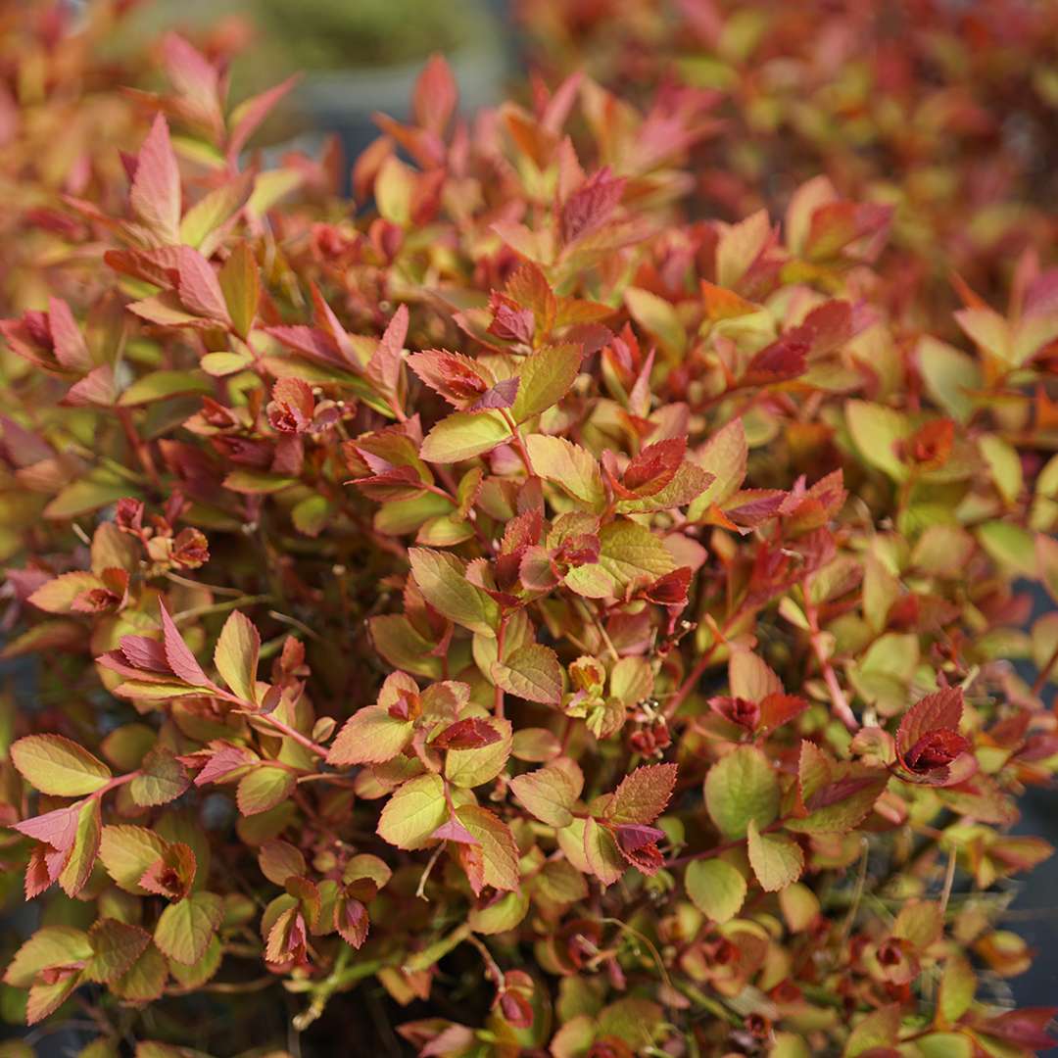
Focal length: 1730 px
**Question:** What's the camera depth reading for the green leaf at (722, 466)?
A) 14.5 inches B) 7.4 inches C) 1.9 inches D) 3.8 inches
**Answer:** A)

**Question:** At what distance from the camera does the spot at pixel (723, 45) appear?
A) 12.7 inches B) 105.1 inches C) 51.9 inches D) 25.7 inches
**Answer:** D)

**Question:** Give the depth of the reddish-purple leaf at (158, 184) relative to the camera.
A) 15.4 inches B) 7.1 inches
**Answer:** A)

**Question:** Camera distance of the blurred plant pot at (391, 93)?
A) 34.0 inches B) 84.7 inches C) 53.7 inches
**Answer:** C)

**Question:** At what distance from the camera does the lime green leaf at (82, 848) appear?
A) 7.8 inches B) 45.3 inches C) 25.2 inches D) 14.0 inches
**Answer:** D)

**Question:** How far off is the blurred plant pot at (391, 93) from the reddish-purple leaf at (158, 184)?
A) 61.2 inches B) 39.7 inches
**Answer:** B)

